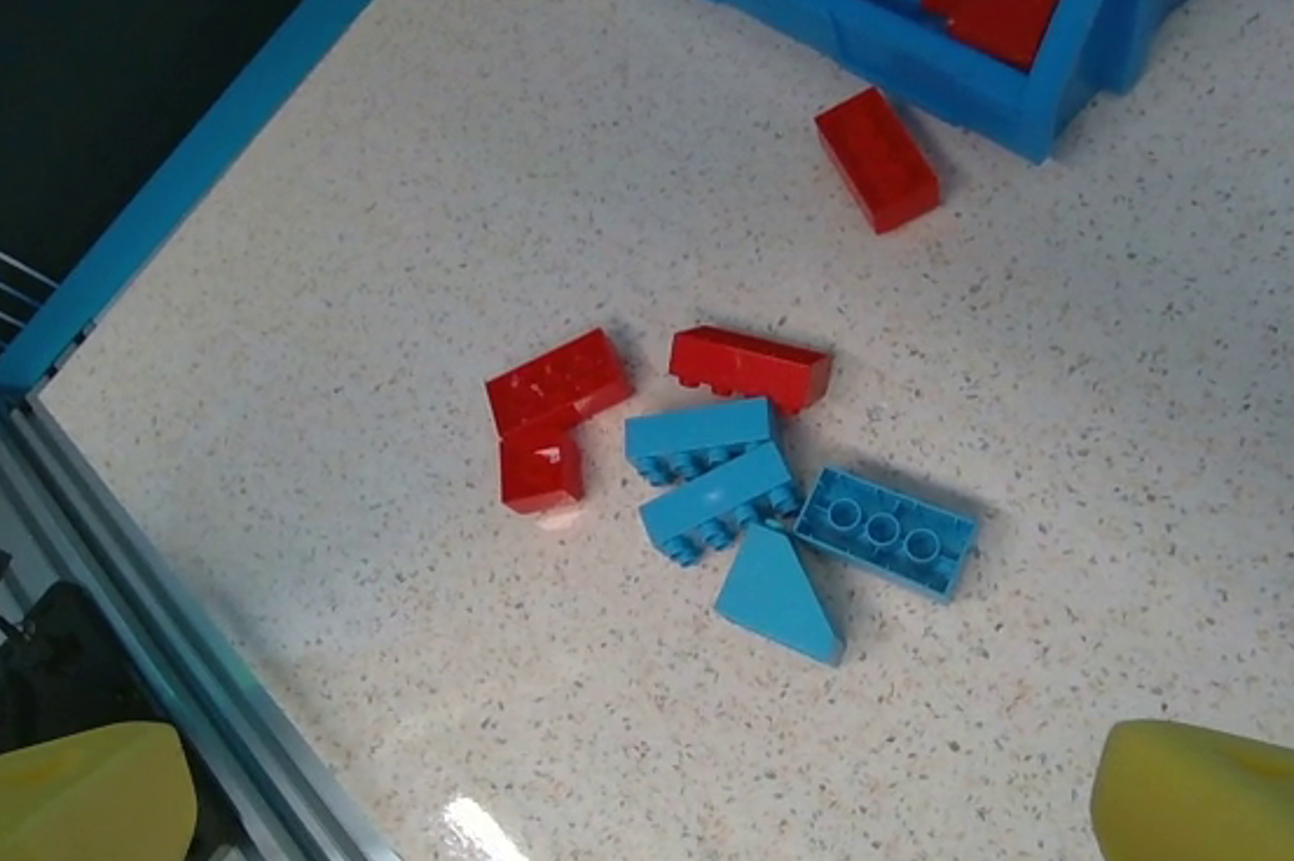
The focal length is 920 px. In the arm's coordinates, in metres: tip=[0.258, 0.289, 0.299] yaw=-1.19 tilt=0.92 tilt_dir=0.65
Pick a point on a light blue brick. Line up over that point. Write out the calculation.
Light blue brick: pixel (677, 443)
Spot straight below the gripper: (892, 813)
Error right in the picture ≈ -0.069 m
Error up in the picture ≈ 0.146 m
Picture right, in the arm's axes = (cos(yaw), sin(yaw)) = (cos(-1.19), sin(-1.19)) = (0.372, -0.928)
Picture up, in the arm's axes = (-sin(yaw), cos(yaw)) = (0.928, 0.372)
Move = error right × picture right + error up × picture up = -0.069 × (0.372, -0.928) + 0.146 × (0.928, 0.372) = (0.110, 0.118) m
Goal = tip + move = (0.258, 0.289) + (0.110, 0.118) = (0.368, 0.407) m
Length of the move = √(0.110² + 0.118²) = 0.161 m
Lined up before the move (within 0.02 m)? 0.161 ≥ 0.02, so no
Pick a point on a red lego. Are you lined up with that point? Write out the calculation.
Red lego: pixel (890, 178)
Spot straight below the gripper: (892, 813)
Error right in the picture ≈ 0.033 m
Error up in the picture ≈ 0.262 m
Picture right, in the arm's axes = (cos(yaw), sin(yaw)) = (cos(-1.19), sin(-1.19)) = (0.372, -0.928)
Picture up, in the arm's axes = (-sin(yaw), cos(yaw)) = (0.928, 0.372)
Move = error right × picture right + error up × picture up = 0.033 × (0.372, -0.928) + 0.262 × (0.928, 0.372) = (0.255, 0.067) m
Goal = tip + move = (0.258, 0.289) + (0.255, 0.067) = (0.513, 0.356) m
Length of the move = √(0.255² + 0.067²) = 0.264 m
Lined up (within 0.02 m)? 0.264 ≥ 0.02, so no
